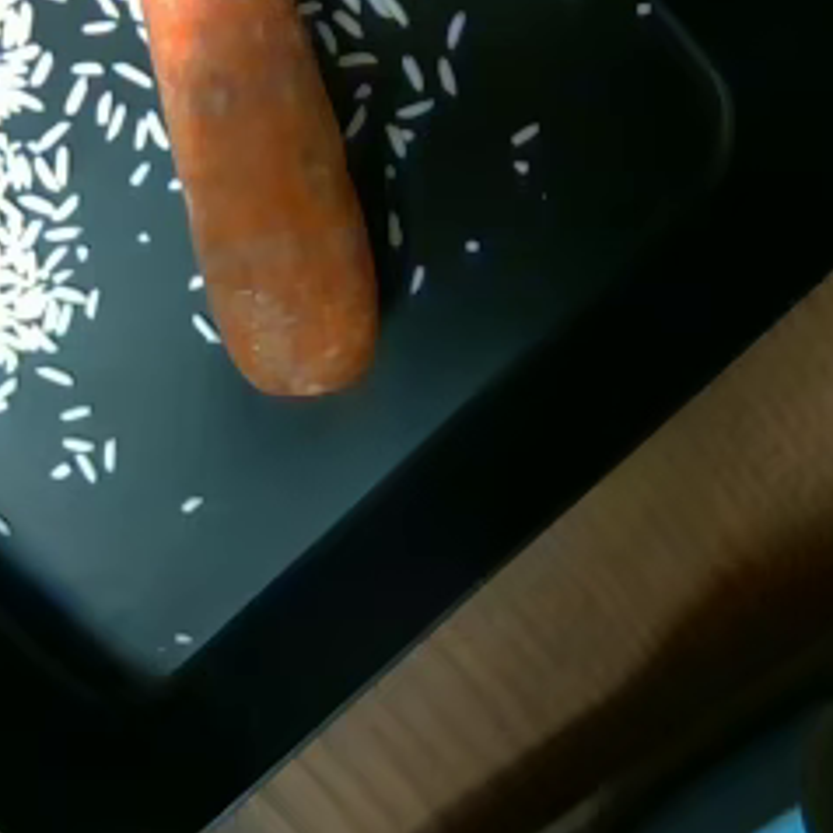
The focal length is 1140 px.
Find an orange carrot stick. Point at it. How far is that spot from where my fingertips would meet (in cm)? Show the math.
Where the fingertips would meet: at (259, 758), depth ~ 9.5 cm
Orange carrot stick: at (232, 75), depth ~ 17.8 cm
Ahead = object depth - fingertip depth = 17.8 - 9.5 = 8.3 cm
Right of the fingertips ~ -0.5 cm
Down from the fingertips ~ -7.8 cm
Distance = sqrt(ahead**2 + right**2 + down**2) = sqrt(8.3**2 + (-0.5)**2 + (-7.8)**2) = 11.4 cm
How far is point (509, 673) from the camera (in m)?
0.229
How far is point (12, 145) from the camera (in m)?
0.199
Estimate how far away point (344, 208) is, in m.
0.186
